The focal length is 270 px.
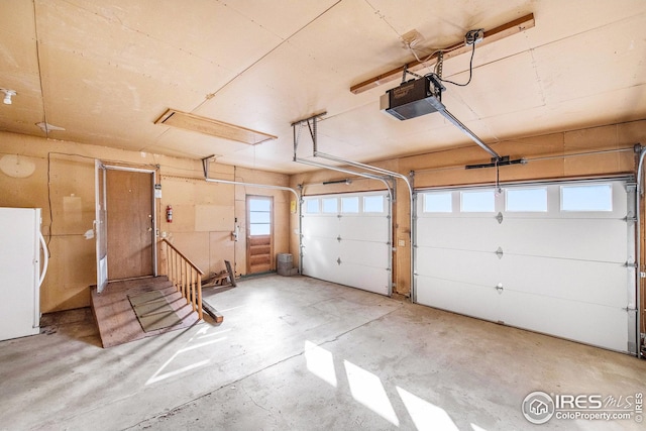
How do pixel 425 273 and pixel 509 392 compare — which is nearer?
pixel 509 392

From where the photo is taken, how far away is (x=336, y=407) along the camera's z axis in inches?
91.2

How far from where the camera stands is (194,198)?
6004mm

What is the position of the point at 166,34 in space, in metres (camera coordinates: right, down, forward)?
(-1.06, -1.23, 1.82)

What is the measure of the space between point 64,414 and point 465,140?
5.58m

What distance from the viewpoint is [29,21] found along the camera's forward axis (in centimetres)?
169

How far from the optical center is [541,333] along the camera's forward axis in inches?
150

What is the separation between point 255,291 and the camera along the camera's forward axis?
580 cm

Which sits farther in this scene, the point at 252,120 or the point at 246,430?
the point at 252,120

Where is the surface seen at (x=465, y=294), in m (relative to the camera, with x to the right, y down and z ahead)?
(2.40, 1.33, 4.52)

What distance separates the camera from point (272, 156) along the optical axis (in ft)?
18.2

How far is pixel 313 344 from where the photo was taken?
343cm

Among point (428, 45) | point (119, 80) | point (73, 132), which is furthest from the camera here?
point (73, 132)

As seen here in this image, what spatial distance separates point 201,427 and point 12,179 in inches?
189

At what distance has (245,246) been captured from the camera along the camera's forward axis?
696cm

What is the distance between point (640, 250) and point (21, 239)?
7.85 metres

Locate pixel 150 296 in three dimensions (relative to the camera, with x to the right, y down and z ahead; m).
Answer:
(-2.91, 1.36, 4.53)

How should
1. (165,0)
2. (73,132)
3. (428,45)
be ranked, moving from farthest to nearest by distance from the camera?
(73,132), (428,45), (165,0)

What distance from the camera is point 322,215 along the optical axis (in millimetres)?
6973

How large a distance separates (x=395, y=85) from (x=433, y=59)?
48cm

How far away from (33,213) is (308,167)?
4.86 metres

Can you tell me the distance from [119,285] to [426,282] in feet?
18.1
